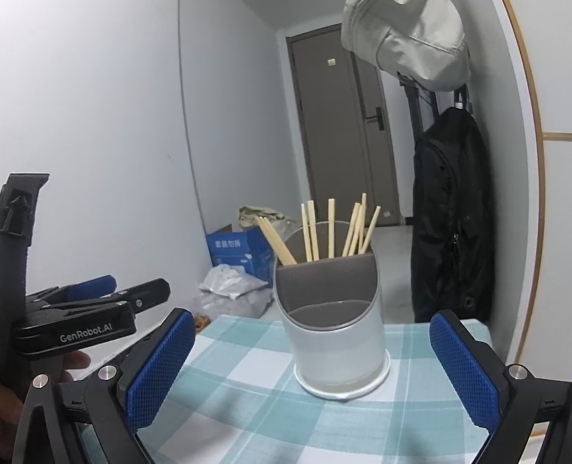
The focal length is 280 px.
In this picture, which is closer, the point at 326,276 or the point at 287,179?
the point at 326,276

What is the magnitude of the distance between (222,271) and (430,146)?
1.211m

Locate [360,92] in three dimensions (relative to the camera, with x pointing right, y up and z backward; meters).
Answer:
(0.646, 1.260, -2.248)

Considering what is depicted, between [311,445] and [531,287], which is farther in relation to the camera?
[531,287]

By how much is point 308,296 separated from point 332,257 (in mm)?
55

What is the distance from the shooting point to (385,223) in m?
2.501

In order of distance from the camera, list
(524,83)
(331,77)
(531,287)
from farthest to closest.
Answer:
(331,77), (531,287), (524,83)

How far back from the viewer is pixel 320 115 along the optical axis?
2486 mm

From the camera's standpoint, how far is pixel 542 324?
24.9 centimetres

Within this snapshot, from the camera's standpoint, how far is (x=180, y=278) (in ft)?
4.462

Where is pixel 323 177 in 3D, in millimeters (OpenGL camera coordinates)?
(358, 527, -2660)

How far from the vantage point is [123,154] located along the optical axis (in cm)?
107.5

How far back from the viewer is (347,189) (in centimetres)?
258.1

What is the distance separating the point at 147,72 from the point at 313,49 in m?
1.780

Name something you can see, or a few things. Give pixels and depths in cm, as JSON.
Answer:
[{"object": "holder", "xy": [336, 351], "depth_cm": 24.9}]

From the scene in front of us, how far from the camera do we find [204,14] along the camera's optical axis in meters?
1.456

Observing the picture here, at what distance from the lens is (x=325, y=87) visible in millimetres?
2382

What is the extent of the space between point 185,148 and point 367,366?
1455 millimetres
